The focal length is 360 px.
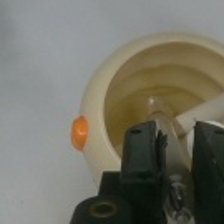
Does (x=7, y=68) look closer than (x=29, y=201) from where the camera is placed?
No

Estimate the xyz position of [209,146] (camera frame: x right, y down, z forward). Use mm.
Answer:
(25, 9, 89)

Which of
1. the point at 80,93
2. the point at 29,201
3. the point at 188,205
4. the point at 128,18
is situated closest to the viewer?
the point at 188,205

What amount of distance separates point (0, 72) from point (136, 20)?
119mm

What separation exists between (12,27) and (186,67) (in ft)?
0.536

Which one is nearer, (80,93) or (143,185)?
(143,185)

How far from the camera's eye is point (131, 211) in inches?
2.84

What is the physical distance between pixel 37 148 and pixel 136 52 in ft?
0.407

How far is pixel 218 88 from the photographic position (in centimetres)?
21.3

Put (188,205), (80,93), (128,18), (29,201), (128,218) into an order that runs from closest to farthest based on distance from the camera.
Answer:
(128,218), (188,205), (29,201), (80,93), (128,18)

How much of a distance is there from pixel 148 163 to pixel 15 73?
23.1 cm

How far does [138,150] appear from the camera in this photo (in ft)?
0.301

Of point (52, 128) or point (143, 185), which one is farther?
point (52, 128)

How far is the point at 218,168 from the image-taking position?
0.260 ft

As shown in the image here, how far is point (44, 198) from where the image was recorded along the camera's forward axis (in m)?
0.262

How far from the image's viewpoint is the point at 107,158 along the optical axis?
0.173 metres

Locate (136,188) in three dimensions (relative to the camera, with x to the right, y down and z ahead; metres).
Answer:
(0.006, 0.017, 0.078)

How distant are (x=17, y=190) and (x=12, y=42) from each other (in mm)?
121

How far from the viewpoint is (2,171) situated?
26.9 cm

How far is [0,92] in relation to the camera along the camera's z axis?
29.1 centimetres

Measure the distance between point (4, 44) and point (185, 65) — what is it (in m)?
0.161

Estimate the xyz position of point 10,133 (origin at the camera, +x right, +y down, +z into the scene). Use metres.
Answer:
(-0.076, 0.017, 0.279)

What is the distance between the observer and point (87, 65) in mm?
297
